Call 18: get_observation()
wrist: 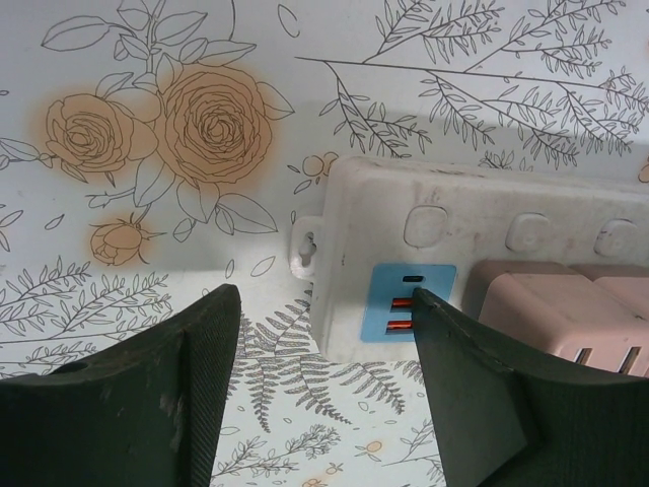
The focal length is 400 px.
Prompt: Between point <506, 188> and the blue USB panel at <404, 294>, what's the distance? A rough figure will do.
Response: 0.05 metres

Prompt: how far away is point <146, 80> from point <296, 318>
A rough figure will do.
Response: 0.11 metres

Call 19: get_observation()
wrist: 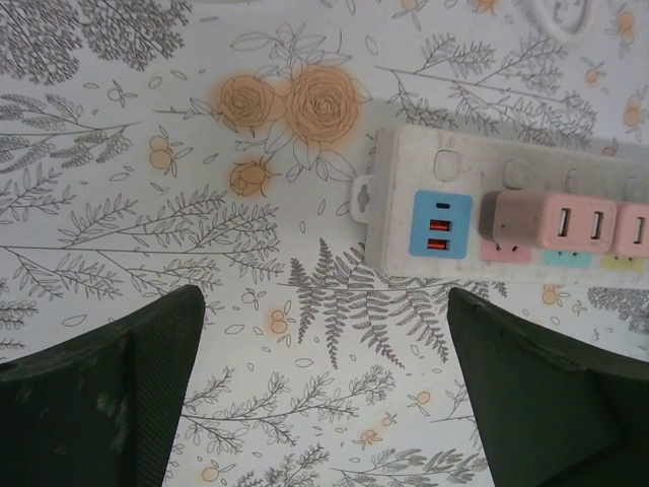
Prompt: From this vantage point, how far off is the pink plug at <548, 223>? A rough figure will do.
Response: 0.17 metres

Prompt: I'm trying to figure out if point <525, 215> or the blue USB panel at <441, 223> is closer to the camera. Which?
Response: point <525, 215>

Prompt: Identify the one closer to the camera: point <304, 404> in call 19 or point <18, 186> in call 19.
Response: point <18, 186> in call 19

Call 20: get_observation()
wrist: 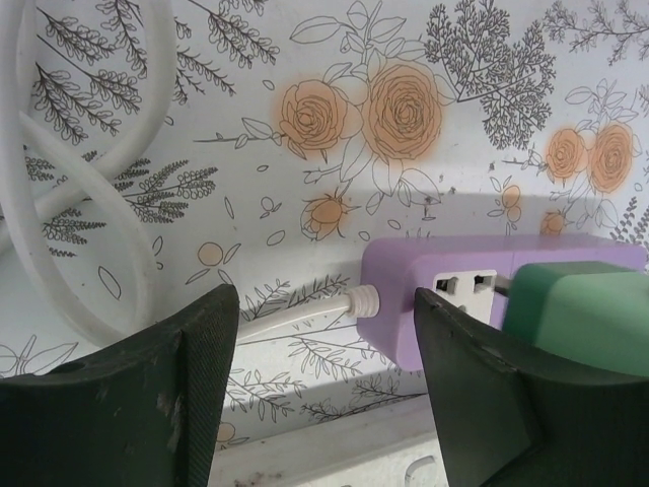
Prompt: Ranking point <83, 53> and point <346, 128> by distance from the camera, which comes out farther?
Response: point <346, 128>

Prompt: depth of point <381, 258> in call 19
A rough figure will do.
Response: 0.20 metres

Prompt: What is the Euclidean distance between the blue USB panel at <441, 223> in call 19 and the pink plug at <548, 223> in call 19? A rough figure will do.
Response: 0.05 metres

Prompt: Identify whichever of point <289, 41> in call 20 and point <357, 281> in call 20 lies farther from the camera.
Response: point <357, 281> in call 20

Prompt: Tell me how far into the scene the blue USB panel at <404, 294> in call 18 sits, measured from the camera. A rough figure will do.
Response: 0.15 metres

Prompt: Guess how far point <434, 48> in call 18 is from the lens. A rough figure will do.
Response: 0.14 metres

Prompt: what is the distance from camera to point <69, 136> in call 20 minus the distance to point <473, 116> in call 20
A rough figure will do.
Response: -0.06 metres

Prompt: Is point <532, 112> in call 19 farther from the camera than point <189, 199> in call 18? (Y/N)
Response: Y

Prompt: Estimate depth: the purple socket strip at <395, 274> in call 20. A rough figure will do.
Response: 0.15 metres

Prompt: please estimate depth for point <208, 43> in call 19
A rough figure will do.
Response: 0.20 metres

